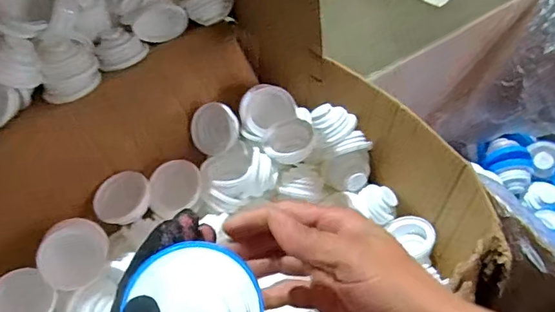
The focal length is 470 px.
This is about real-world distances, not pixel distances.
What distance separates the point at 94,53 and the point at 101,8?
2.43 inches

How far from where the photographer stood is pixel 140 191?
0.62 metres

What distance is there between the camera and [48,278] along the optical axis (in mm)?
547

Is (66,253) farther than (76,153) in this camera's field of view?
No

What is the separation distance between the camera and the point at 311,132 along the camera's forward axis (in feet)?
2.14

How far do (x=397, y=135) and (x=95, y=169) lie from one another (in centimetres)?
40.6

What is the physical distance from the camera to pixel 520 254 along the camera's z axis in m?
0.52

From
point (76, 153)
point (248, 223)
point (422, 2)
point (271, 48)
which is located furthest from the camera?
point (422, 2)

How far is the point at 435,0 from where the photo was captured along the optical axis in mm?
1355

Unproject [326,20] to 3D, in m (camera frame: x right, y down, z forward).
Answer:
(0.157, -0.438, 1.516)

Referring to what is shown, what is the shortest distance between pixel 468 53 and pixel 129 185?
0.60 m

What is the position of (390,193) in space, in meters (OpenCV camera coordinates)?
(0.159, 0.052, 0.664)

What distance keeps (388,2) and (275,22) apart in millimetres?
893

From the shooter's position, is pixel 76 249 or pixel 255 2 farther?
pixel 255 2

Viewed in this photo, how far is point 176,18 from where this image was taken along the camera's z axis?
0.65 m

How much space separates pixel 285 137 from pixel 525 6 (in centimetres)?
48.6

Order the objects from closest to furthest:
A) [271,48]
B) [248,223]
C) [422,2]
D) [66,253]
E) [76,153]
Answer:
[248,223] < [66,253] < [76,153] < [271,48] < [422,2]

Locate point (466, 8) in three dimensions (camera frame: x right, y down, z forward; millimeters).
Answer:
(537, -420, 1333)

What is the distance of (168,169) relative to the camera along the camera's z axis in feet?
2.06

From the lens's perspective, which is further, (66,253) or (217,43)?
(217,43)

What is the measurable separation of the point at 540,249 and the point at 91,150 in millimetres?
557

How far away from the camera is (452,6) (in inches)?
53.13

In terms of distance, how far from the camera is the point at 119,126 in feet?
2.13
